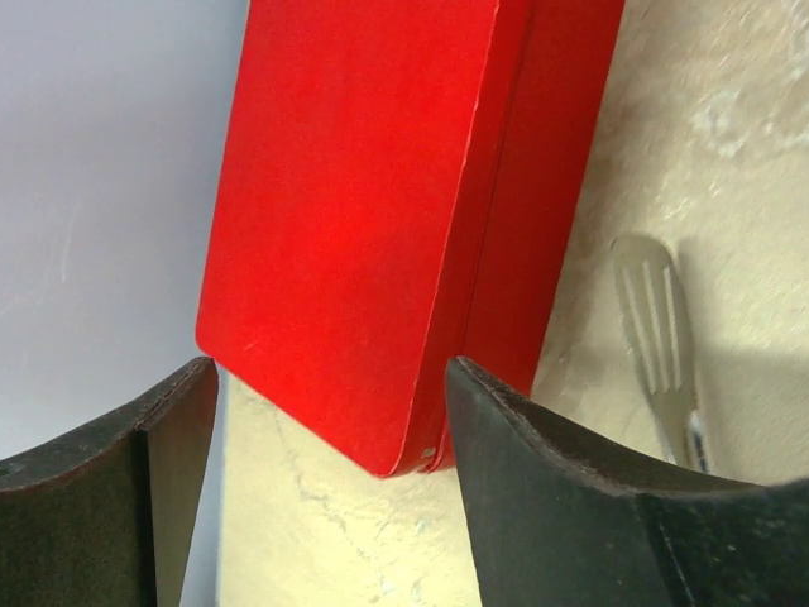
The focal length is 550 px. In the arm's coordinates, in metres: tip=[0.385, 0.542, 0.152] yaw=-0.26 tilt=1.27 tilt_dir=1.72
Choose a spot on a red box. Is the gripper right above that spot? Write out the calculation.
Red box: pixel (417, 104)
Where the gripper would land: (575, 382)
Offset right in the image: about -0.016 m
Offset up in the image: about 0.106 m
Image right, in the arm's axes = (cos(yaw), sin(yaw)) = (cos(-0.26), sin(-0.26)) = (0.966, -0.257)
Image up, in the arm's axes = (-sin(yaw), cos(yaw)) = (0.257, 0.966)
Move = offset right * image right + offset up * image up = -0.016 * (0.966, -0.257) + 0.106 * (0.257, 0.966) = (0.012, 0.107) m
Target = tip + move = (0.385, 0.542) + (0.012, 0.107) = (0.397, 0.649) m
Distance to move = sqrt(0.012^2 + 0.107^2) = 0.108 m
Lined up (within 0.02 m)? 0.108 >= 0.02, so no
